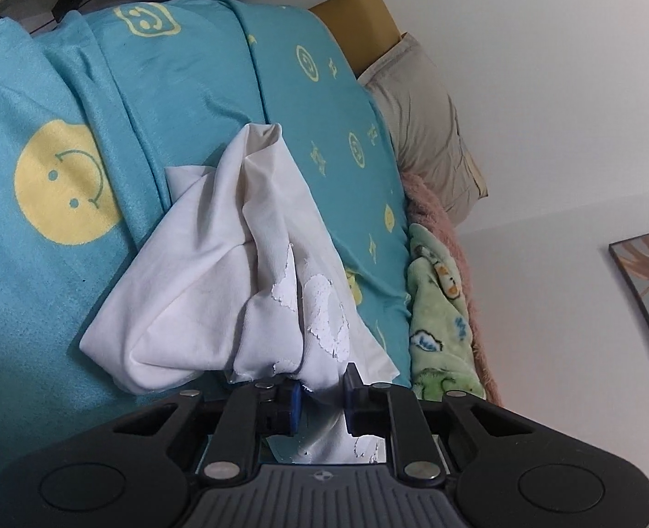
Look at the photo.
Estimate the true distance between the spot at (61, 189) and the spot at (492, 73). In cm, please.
127.5
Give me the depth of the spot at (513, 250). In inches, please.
48.7
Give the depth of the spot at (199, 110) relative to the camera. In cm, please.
22.9
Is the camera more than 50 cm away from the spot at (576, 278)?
yes
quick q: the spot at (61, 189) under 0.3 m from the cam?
yes
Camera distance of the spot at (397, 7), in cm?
87.5
